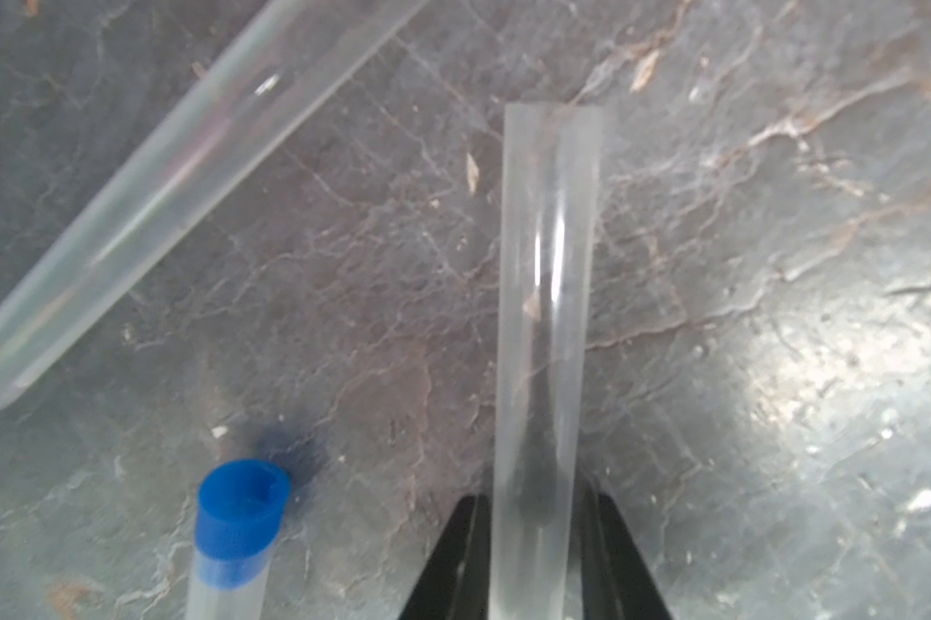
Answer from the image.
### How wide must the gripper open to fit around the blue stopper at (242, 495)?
1.6 cm

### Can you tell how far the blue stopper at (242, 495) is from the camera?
10.1 cm

